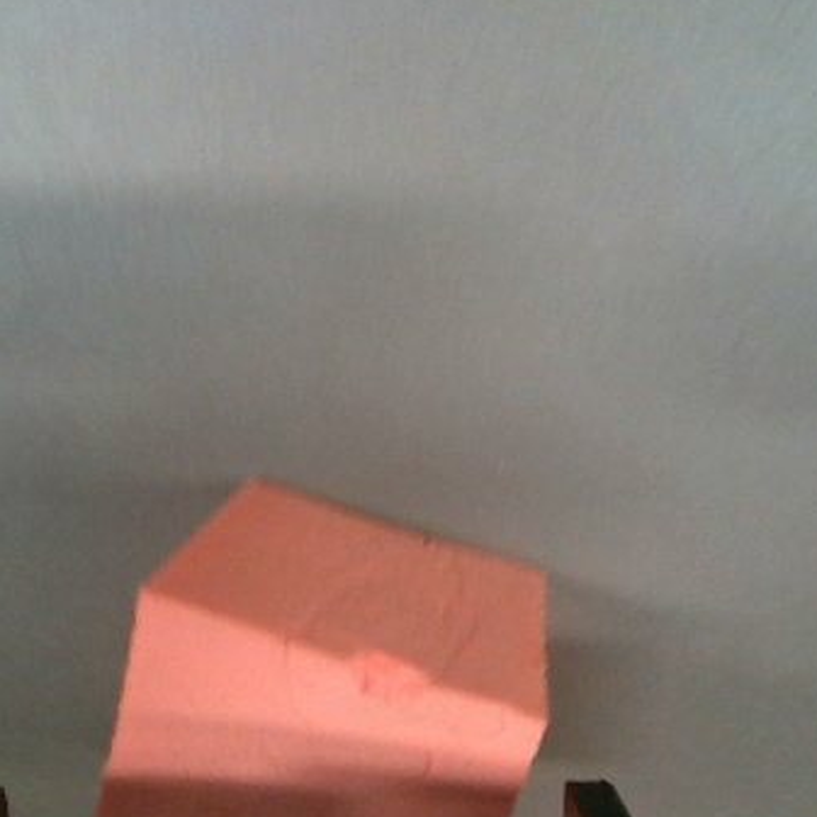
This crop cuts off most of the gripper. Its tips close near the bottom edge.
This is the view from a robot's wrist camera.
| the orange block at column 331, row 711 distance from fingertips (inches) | 1.4 |
